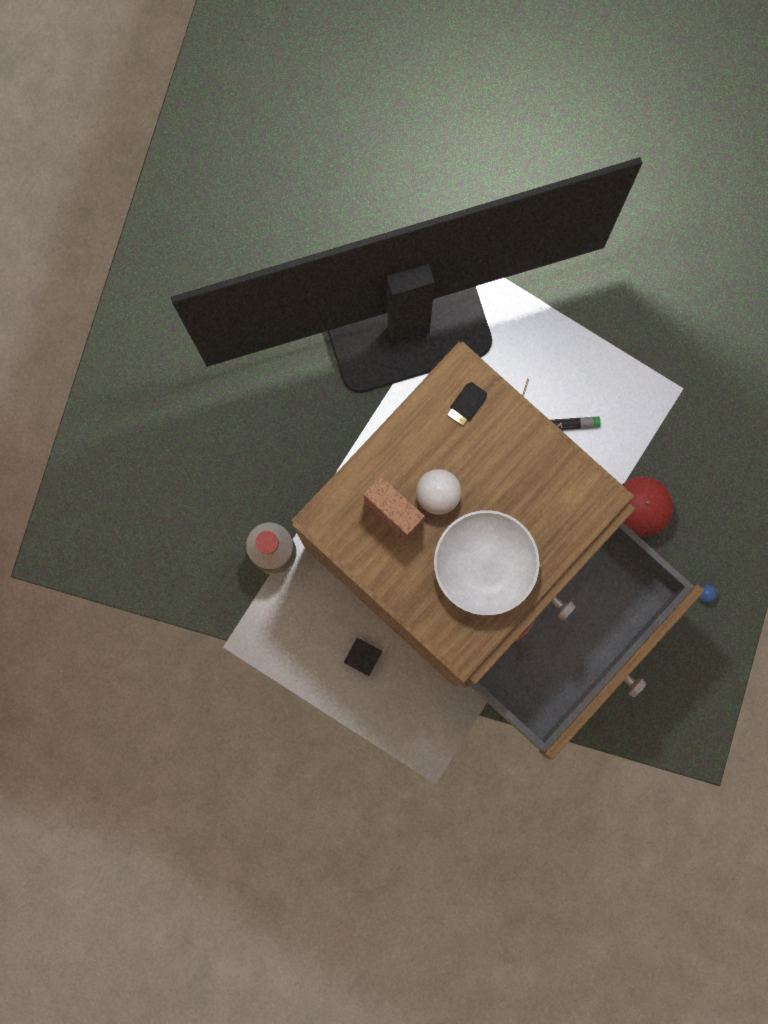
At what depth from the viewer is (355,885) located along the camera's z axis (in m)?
3.112

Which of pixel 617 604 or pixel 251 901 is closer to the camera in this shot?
pixel 617 604

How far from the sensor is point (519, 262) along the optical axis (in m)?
2.187

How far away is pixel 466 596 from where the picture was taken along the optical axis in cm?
195.6

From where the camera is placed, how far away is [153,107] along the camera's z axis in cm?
330.1

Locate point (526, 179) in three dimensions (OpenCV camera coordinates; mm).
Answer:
(205, -478, 2350)

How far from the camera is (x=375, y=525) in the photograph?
77.88 inches

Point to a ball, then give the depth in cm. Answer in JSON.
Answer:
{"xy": [438, 491], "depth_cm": 192.8}

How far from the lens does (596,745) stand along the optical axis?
2.252 meters

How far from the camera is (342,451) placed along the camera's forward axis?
230.3cm

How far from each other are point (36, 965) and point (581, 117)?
1863mm

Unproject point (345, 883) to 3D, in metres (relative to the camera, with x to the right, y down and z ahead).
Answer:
(-0.073, 0.707, 3.113)

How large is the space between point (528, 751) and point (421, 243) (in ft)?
4.724

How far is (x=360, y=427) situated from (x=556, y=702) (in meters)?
0.478

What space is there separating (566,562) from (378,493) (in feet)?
0.815

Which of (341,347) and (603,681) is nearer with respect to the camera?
(603,681)

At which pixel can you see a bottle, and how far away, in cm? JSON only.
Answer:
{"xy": [271, 548], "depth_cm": 214.2}

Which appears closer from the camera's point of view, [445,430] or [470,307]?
[445,430]

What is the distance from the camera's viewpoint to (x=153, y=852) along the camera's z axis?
3122mm
